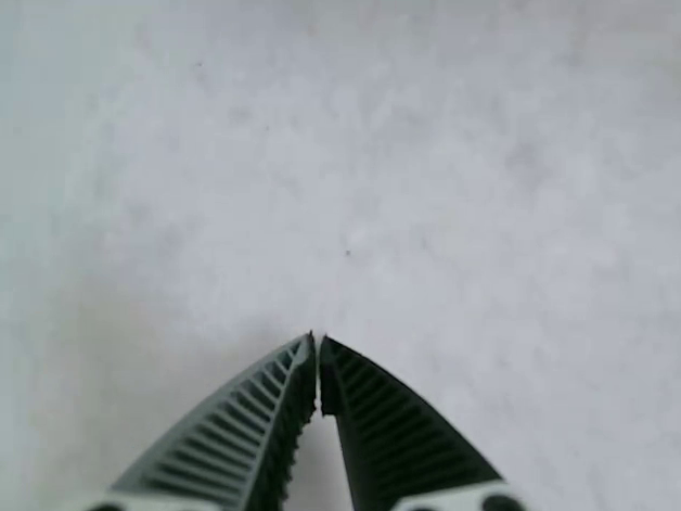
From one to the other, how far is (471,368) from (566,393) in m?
0.02

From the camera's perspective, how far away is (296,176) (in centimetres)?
14.6

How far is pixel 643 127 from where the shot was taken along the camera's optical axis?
132mm

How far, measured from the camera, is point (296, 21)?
15.3 centimetres

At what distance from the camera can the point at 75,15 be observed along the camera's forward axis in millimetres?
167

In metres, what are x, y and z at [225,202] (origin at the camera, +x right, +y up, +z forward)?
(-0.035, 0.016, 0.149)

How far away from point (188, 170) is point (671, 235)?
136 mm

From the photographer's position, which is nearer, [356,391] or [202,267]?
[356,391]

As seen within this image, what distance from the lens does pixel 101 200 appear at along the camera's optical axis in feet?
0.51

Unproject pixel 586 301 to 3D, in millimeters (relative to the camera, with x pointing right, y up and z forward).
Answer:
(64, -12, 130)

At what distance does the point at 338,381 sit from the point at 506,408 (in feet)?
0.16

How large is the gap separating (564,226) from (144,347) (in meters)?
0.12

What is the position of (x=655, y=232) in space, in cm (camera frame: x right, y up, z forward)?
(8.1, 0.6, 12.9)

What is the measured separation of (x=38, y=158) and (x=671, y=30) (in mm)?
193

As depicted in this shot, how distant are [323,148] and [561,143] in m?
0.07

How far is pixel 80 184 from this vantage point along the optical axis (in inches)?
6.21

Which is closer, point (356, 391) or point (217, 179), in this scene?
point (356, 391)

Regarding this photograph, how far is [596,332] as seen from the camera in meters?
0.13

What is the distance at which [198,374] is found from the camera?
0.14 meters

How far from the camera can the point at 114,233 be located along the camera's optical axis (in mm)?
153
